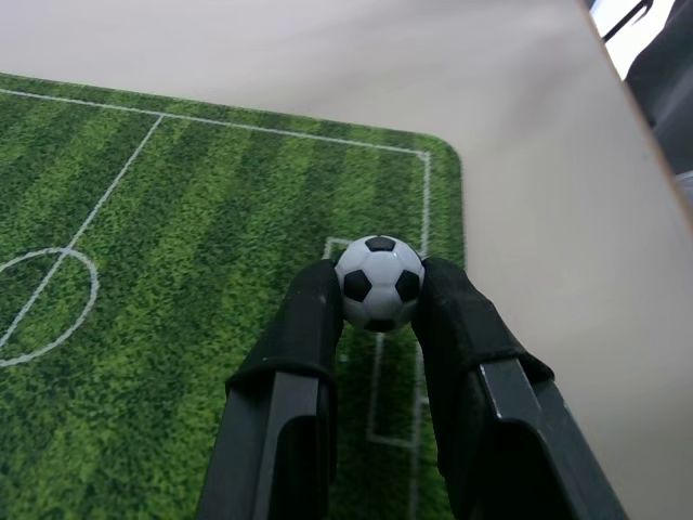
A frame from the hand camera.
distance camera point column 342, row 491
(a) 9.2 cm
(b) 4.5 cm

a

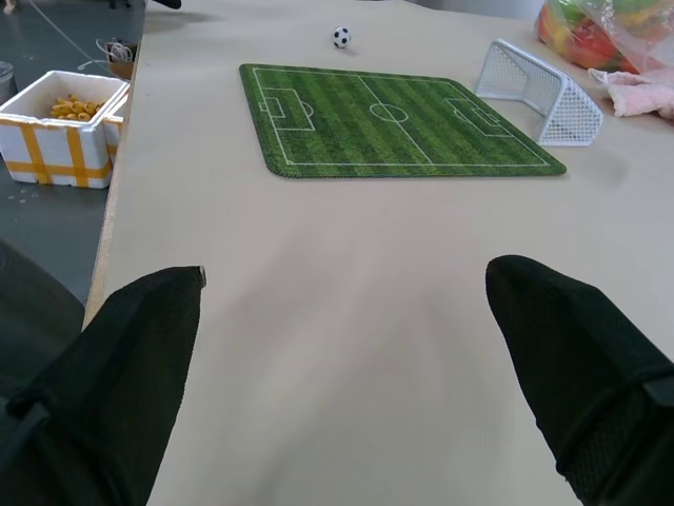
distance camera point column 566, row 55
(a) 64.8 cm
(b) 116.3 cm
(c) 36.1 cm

a

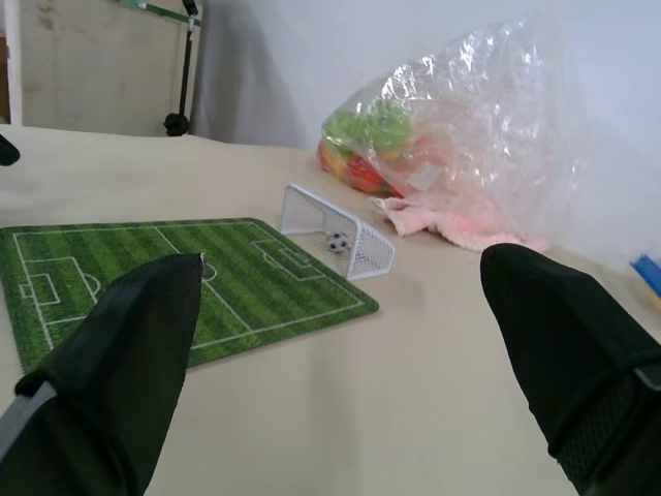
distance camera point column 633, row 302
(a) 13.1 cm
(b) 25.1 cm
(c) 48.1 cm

c

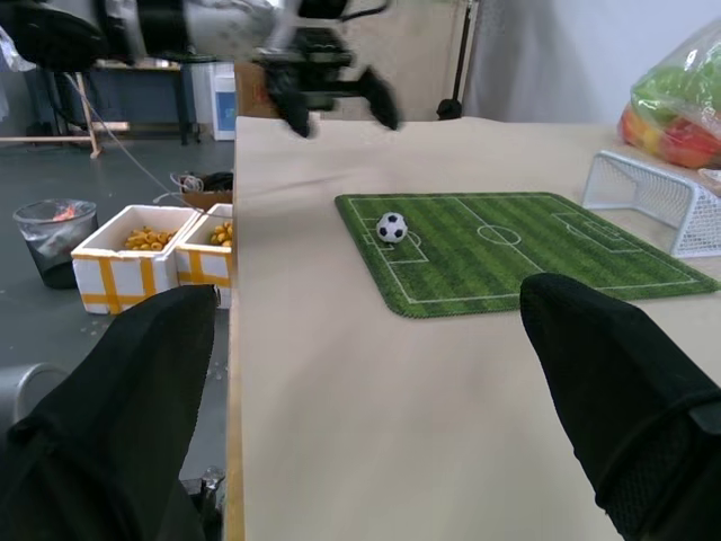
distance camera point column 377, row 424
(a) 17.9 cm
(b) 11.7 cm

a

